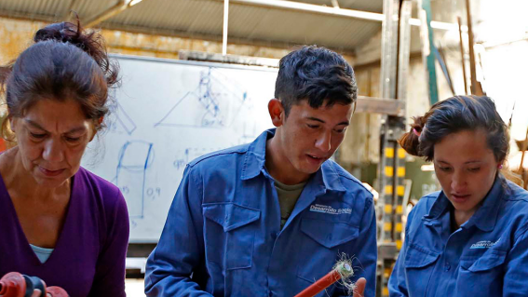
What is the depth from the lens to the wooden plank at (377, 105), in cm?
553.5
